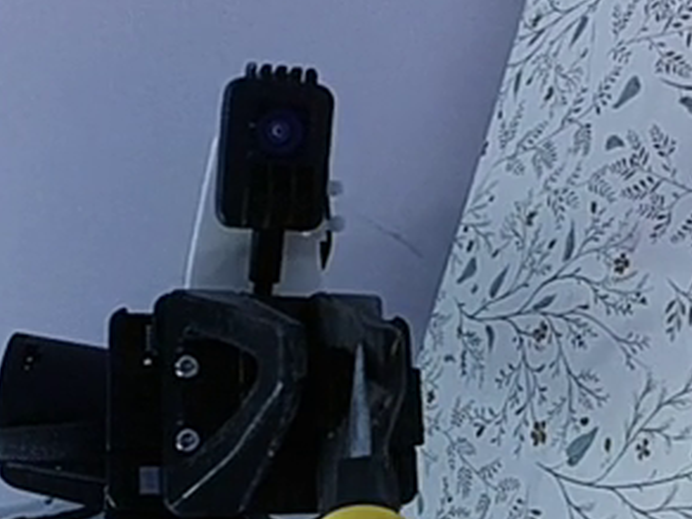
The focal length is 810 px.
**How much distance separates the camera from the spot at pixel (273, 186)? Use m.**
0.262 m

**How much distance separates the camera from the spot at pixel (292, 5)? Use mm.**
766 mm

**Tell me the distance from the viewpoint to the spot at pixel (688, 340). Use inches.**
16.4 in

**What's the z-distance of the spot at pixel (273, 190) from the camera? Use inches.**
10.3 in

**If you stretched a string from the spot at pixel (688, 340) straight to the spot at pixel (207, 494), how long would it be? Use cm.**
30.7 cm

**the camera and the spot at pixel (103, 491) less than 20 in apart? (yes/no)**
Yes

